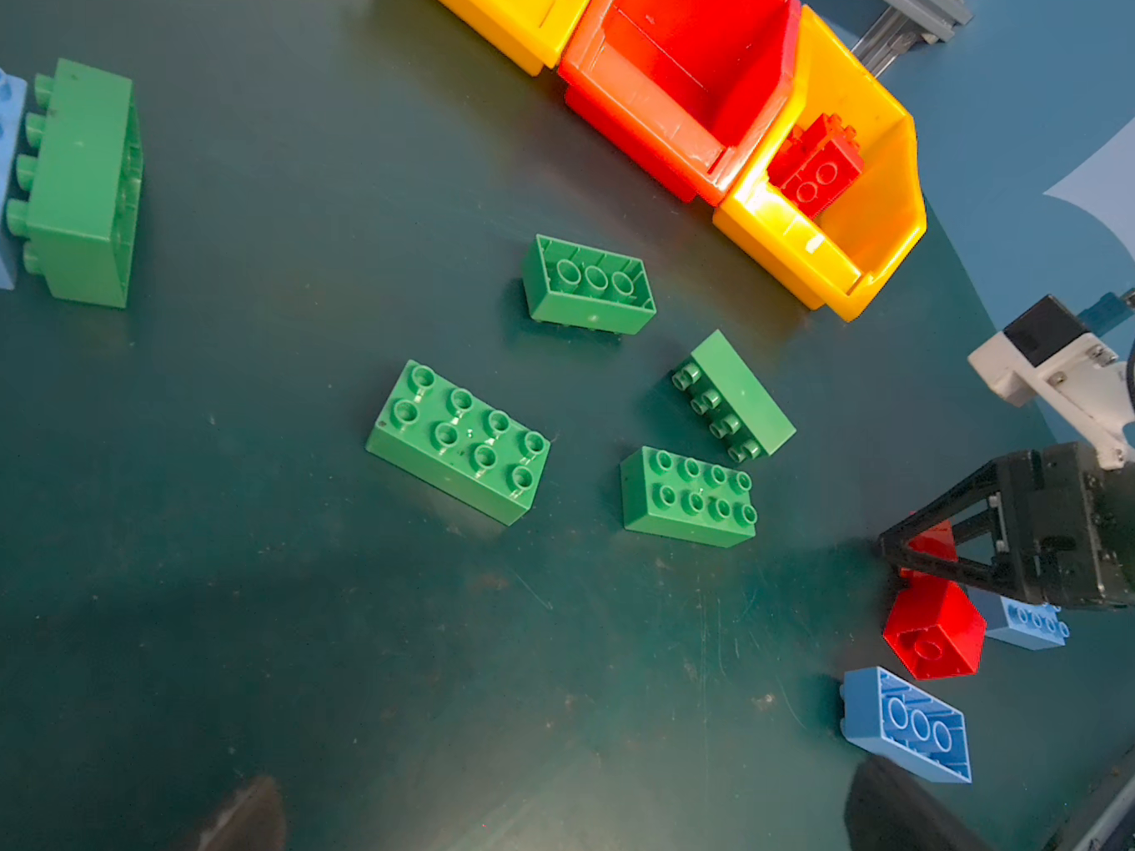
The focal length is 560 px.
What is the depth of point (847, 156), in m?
0.37
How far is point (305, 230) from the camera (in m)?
0.23
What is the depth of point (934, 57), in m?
0.67
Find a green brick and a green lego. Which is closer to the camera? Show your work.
Green brick: at (458, 444), depth ≈ 20.8 cm
Green lego: at (79, 183), depth ≈ 16.4 cm
Comparison: 16.4 < 20.8
Answer: green lego
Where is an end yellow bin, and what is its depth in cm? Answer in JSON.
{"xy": [836, 256], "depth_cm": 36.0}
